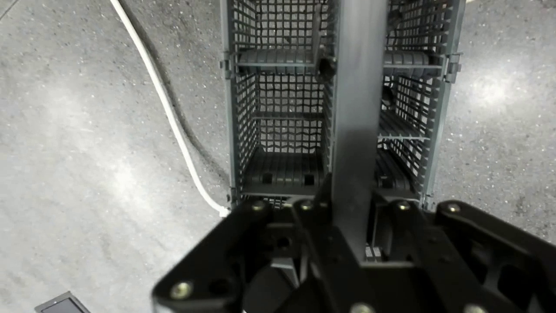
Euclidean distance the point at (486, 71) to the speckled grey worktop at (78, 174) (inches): 26
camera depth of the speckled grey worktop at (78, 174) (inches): 23
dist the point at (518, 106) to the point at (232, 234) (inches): 18
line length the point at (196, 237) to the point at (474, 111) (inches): 19
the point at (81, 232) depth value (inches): 25
